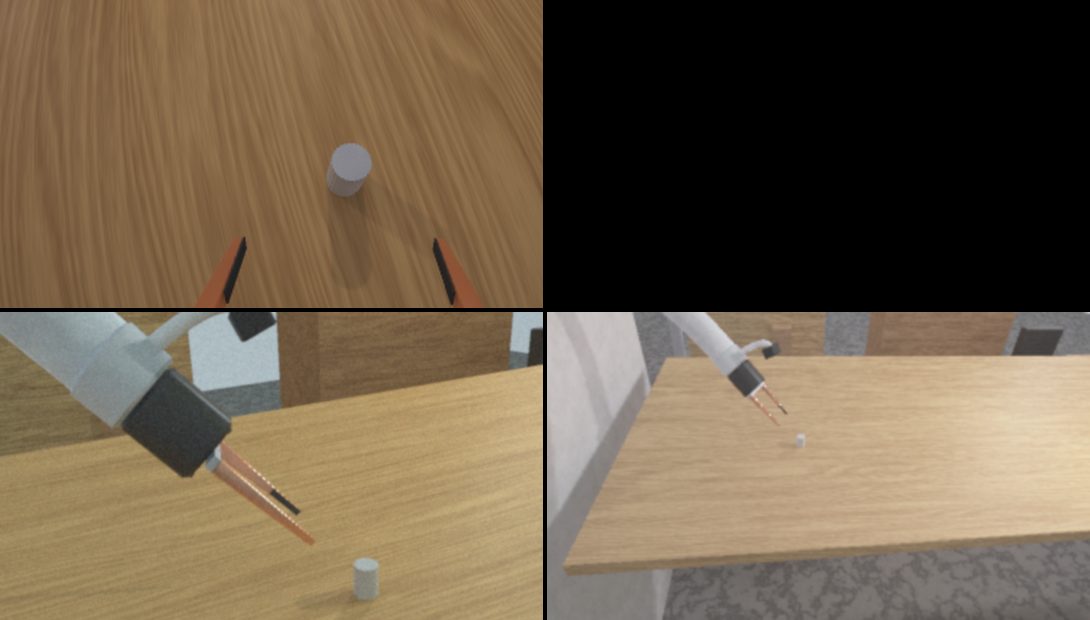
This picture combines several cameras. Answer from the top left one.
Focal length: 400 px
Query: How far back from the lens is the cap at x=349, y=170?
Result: 7.5 inches.
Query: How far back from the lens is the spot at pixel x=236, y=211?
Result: 8.4 inches.
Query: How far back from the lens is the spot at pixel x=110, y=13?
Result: 10.5 inches.
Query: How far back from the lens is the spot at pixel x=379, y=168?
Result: 8.6 inches.
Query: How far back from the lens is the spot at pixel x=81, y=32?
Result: 10.3 inches.
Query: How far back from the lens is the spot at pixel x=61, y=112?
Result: 9.4 inches.
